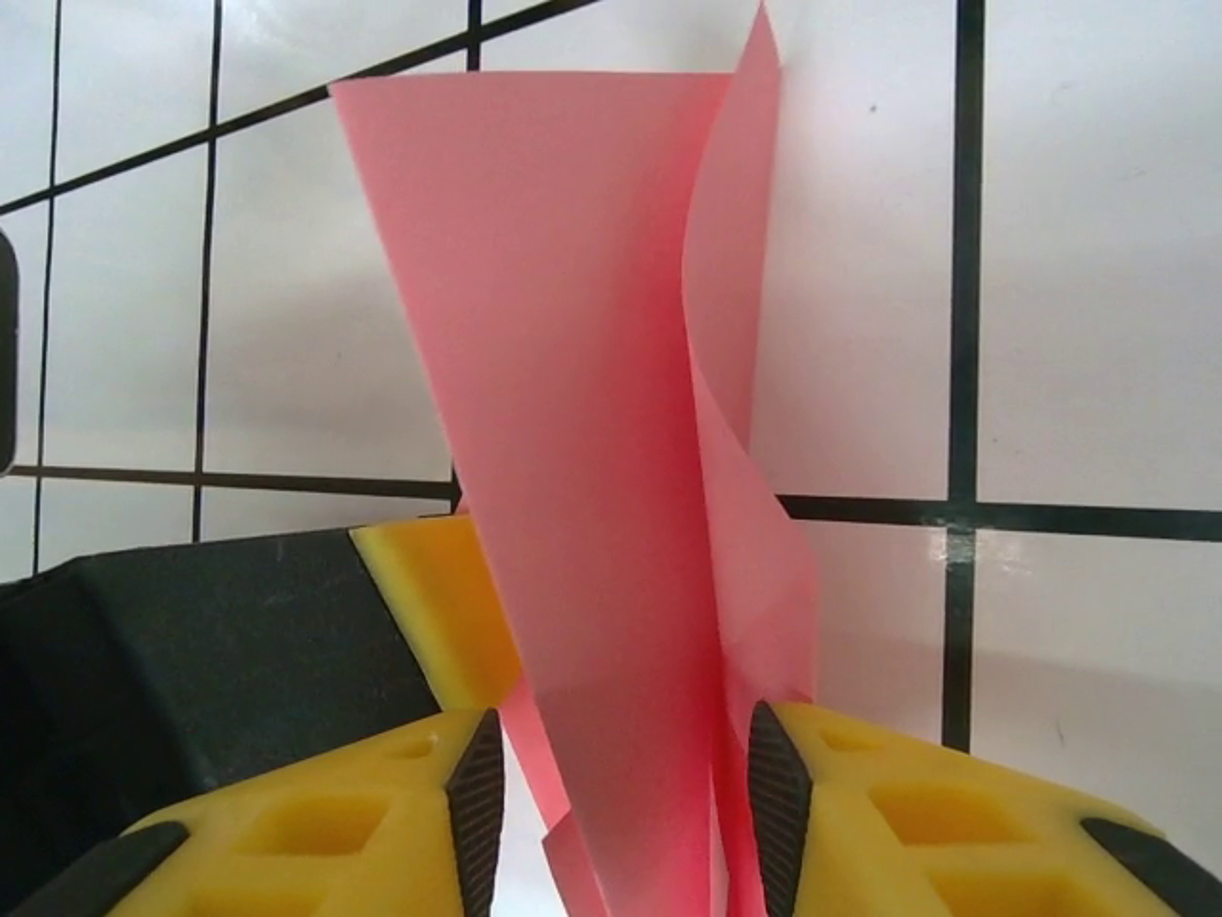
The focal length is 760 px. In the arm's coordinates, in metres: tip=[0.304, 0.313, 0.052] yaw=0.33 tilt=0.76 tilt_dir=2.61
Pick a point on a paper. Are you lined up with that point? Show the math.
Paper: at (669, 553)
Going straight down, the gripper lands at: (709, 707)
Error right in the image ≈ -0.005 m
Error up in the image ≈ 0.023 m
Image right, in the arm's axes = (cos(yaw), sin(yaw)) = (cos(0.33), sin(0.33)) = (0.946, 0.324)
Image up, in the arm's axes = (-sin(yaw), cos(yaw)) = (-0.324, 0.946)
Move = error right × image right + error up × image up = -0.005 × (0.946, 0.324) + 0.023 × (-0.324, 0.946) = (-0.012, 0.020) m
New position = tip + move = (0.304, 0.313) + (-0.012, 0.020) = (0.292, 0.333) m
Length of the move = √((-0.012)² + 0.020²) = 0.023 m
Lined up (within 0.02 m)? 0.023 ≥ 0.02, so no
